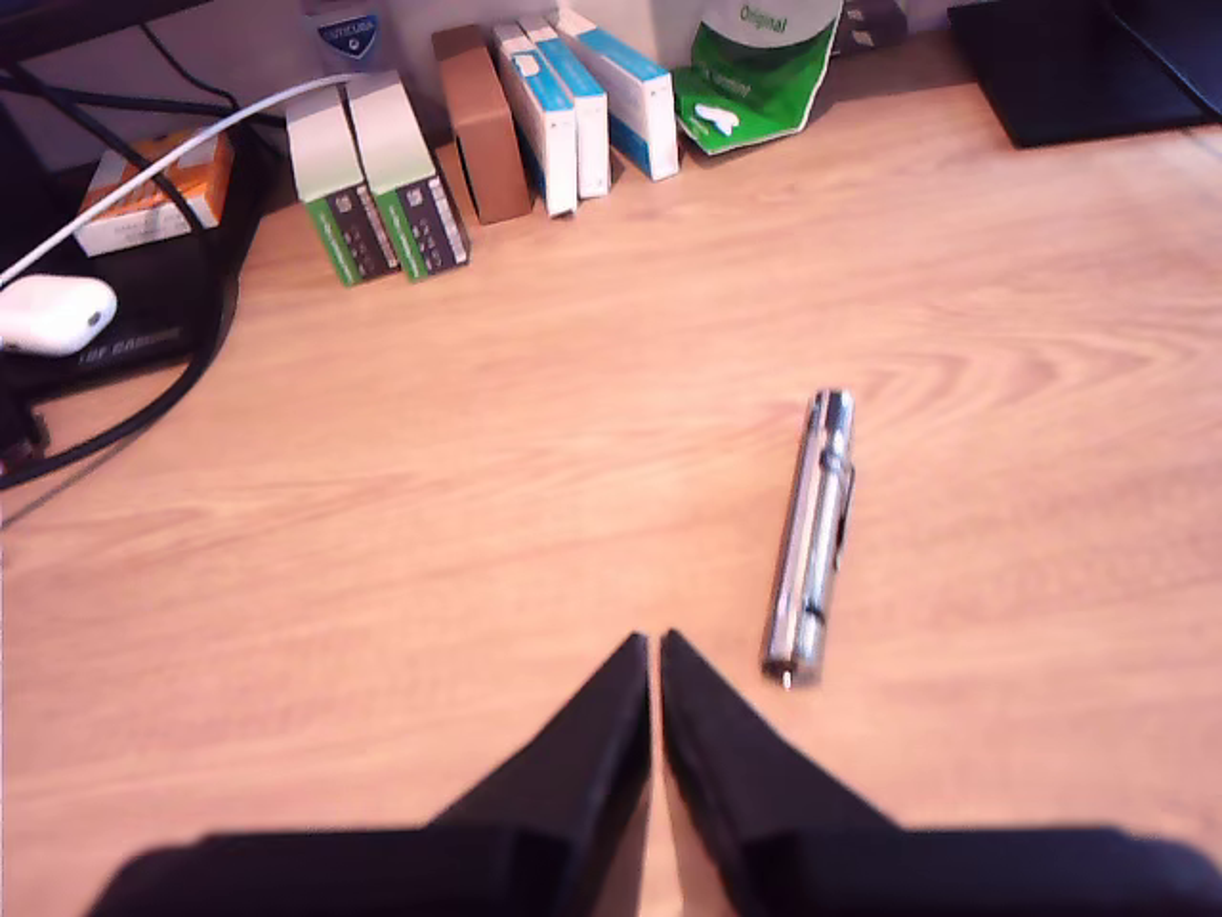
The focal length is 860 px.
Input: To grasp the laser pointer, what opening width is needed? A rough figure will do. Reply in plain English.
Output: 18 millimetres, roughly.
